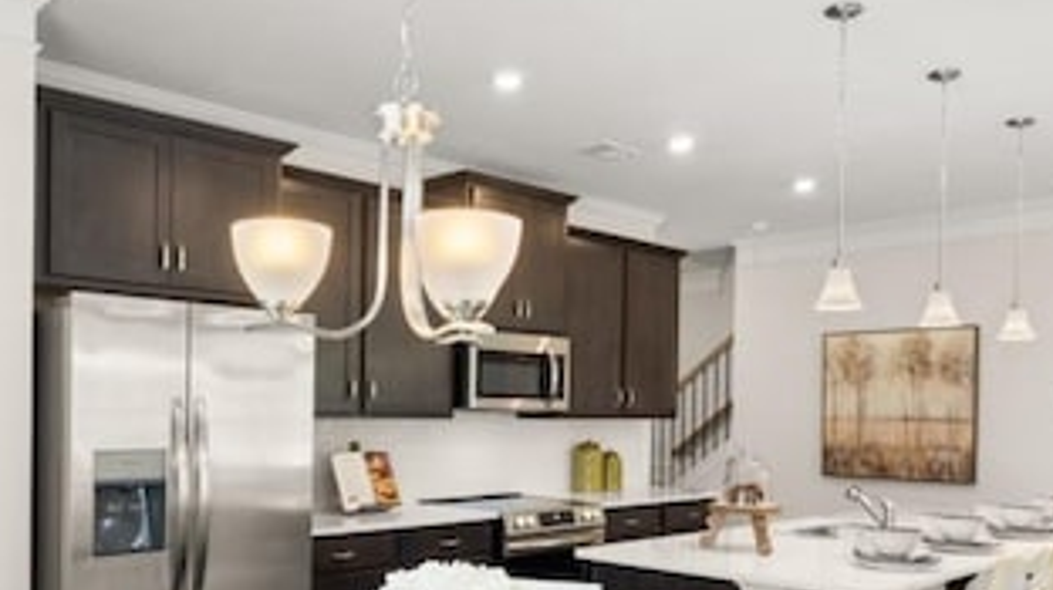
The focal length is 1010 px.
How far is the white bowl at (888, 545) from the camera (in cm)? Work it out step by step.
Edges: (852, 542), (925, 547)
True span ≈ 24.3 cm
Apparent span = √((925 - 852)² + (547 - 542)²) = 73 px
Depth = focal length × true span / apparent span = 1010 × 24.3 / 73 = 336.2 cm
